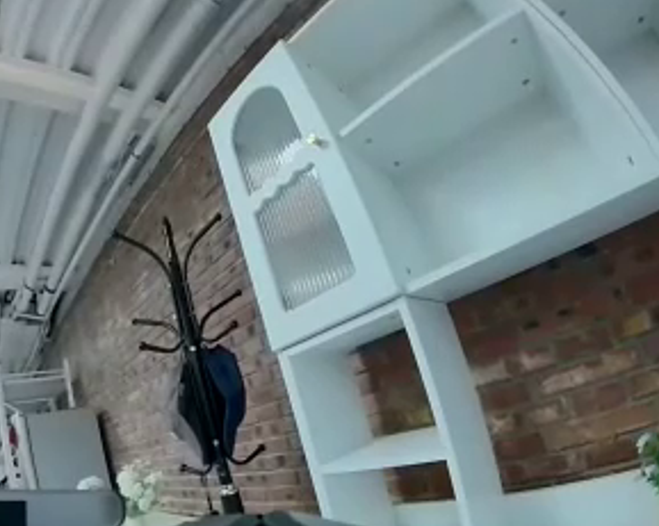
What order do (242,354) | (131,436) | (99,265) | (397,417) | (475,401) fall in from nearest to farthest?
(475,401), (397,417), (242,354), (131,436), (99,265)

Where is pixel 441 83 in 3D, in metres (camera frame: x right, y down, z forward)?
(0.203, -0.325, 0.611)

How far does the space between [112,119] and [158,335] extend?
1198mm

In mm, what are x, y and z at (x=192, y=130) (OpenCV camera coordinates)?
(-631, -660, 1579)

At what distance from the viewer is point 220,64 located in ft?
4.712

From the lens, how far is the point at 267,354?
1125 millimetres

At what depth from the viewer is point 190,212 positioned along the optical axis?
4.935ft

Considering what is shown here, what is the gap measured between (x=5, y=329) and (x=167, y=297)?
278.8 cm

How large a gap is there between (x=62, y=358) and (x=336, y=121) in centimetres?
353.1

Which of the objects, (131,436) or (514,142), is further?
(131,436)

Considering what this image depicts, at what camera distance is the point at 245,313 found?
1216mm

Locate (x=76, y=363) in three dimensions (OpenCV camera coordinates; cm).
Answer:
(-222.4, 80.2, 242.4)

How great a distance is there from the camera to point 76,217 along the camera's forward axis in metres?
1.764

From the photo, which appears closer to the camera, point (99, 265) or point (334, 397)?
point (334, 397)

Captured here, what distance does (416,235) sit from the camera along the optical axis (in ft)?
2.469

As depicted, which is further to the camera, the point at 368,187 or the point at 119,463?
the point at 119,463

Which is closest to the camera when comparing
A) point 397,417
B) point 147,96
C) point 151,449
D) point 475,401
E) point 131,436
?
point 475,401

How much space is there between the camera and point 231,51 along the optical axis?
55.15 inches

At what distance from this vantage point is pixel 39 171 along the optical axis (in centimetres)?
179.2

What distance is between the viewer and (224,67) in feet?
4.776

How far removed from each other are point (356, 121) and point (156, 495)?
1151 mm

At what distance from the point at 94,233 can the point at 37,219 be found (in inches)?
27.84

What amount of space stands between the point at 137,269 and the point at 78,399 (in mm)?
1678
